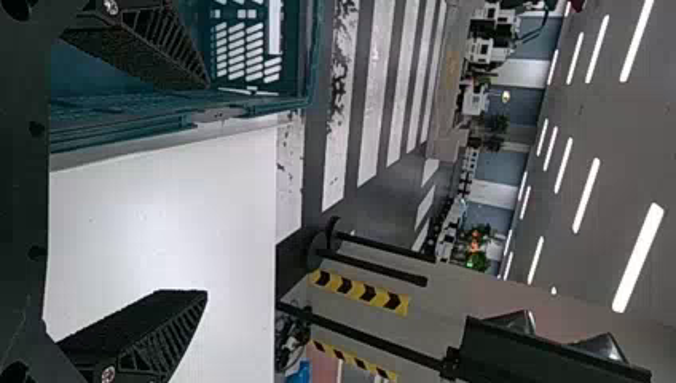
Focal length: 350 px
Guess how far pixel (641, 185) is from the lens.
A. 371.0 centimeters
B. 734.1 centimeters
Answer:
A
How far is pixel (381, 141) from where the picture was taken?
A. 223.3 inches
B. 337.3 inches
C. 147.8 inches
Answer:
C
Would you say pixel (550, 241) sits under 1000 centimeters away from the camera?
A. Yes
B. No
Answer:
A
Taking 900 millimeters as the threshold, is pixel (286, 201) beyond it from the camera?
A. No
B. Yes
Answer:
B
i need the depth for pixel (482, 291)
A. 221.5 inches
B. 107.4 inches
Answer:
B
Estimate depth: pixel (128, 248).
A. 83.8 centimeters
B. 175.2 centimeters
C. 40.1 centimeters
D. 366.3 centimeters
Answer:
C
